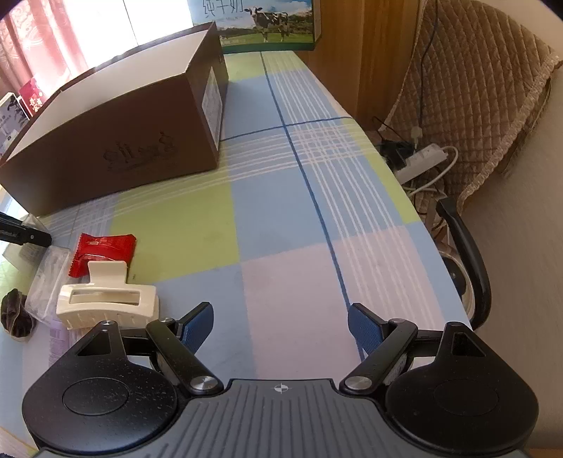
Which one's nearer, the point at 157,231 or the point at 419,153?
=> the point at 157,231
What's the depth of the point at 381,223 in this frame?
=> around 22.0 centimeters
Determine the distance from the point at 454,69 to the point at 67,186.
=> around 82.5 centimeters
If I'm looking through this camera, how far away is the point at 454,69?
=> around 43.5 centimeters
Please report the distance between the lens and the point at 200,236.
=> around 23.2 centimeters
